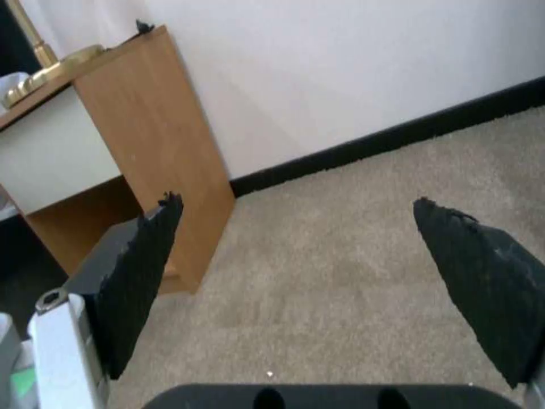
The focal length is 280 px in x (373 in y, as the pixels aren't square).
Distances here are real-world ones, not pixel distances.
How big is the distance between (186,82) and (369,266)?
0.608 meters

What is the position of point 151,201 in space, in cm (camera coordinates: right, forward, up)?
(-27.2, 61.7, 0.6)

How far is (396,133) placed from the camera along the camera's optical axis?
2.379ft

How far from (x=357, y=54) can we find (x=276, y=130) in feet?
0.873

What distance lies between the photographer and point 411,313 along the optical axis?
17.01 inches

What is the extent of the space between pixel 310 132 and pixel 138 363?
0.613m

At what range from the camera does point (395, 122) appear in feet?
2.366

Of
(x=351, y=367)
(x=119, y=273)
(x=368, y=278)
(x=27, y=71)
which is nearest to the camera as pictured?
(x=119, y=273)

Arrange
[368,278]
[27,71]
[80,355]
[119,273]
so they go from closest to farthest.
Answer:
[80,355] → [119,273] → [368,278] → [27,71]

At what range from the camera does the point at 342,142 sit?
2.563 feet

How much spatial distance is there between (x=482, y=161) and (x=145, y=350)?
0.805 metres

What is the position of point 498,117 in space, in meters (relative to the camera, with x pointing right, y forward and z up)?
(0.537, 0.651, 0.158)

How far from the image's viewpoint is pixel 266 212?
0.803 metres

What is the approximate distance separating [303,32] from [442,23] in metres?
0.305

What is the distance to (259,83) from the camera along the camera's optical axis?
758 millimetres

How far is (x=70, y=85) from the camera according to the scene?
50.1 centimetres

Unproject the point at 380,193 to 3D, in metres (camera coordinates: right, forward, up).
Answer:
(0.255, 0.651, 0.022)

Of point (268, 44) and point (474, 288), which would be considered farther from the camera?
point (268, 44)

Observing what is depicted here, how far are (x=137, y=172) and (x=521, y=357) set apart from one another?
637mm

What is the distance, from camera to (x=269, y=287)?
1.972 feet

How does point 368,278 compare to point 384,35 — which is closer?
point 368,278

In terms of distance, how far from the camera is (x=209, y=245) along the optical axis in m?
0.769
